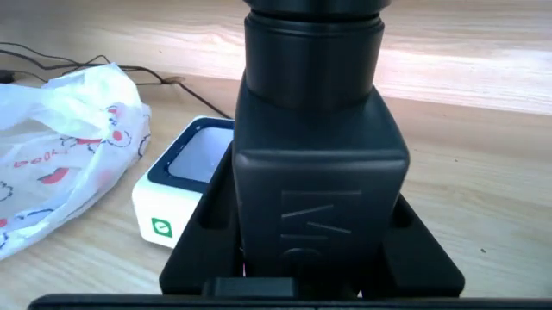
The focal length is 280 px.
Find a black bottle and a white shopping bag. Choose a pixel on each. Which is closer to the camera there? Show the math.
Black bottle: at (321, 154), depth: about 5.8 cm
White shopping bag: at (75, 121), depth: about 41.3 cm
Compare the depths: 5.8 < 41.3
Closer: black bottle
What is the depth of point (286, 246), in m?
0.072
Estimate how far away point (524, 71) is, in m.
0.405
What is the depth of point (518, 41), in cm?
39.2
